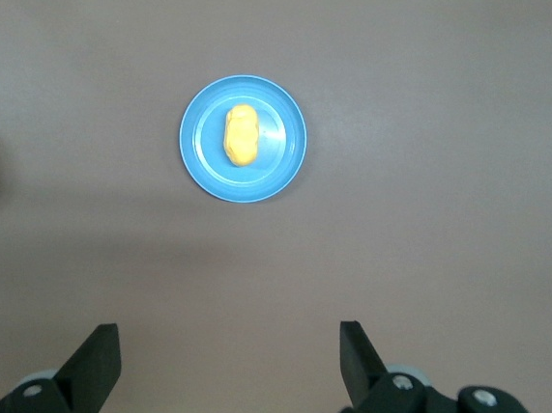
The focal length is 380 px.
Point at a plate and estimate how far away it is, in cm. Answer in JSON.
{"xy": [255, 181], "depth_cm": 60.0}
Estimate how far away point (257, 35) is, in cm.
58.5
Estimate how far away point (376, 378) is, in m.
0.111
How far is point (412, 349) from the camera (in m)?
0.637
